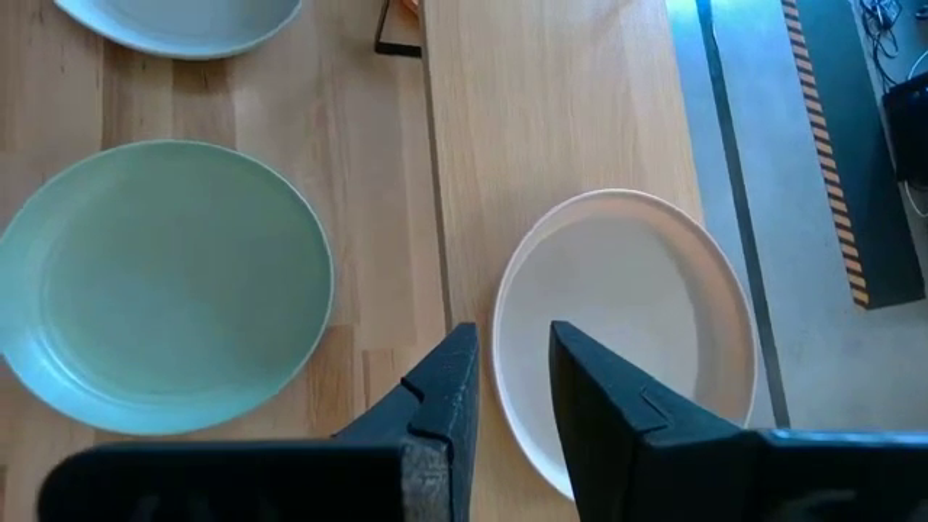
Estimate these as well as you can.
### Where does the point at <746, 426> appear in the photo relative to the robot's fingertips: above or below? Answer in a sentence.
In the photo, the point at <746, 426> is below the robot's fingertips.

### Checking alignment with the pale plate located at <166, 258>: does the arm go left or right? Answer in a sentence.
In the photo, the pale plate located at <166, 258> is found to the left of the gripper.

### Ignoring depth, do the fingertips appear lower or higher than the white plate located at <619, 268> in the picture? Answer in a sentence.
The fingertips are lower in the picture.

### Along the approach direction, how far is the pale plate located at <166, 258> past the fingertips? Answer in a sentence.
Moving straight along its axis, the tool tip reaches the level of the pale plate located at <166, 258> after 21.7 cm.

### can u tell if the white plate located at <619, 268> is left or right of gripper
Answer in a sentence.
From the hand's current position, the white plate located at <619, 268> is to the right.

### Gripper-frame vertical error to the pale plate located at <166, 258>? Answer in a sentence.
The gripper's vertical error to the pale plate located at <166, 258>, expressed in its own frame, is 6.0 cm down.

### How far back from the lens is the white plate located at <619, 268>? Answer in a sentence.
The camera sees the white plate located at <619, 268> at a depth of 30.3 cm.

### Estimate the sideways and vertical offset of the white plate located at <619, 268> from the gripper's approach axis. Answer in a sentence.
Aligning the claw with the white plate located at <619, 268> in the gripper's own frame takes 8.4 cm to the right and 5.5 cm down.

